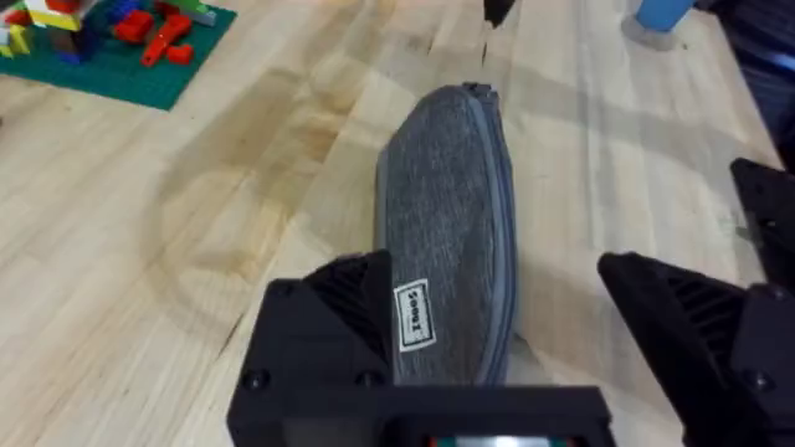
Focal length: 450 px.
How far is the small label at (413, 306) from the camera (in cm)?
24.5
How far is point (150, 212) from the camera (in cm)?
29.9
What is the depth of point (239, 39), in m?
0.436
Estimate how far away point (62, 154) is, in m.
0.314
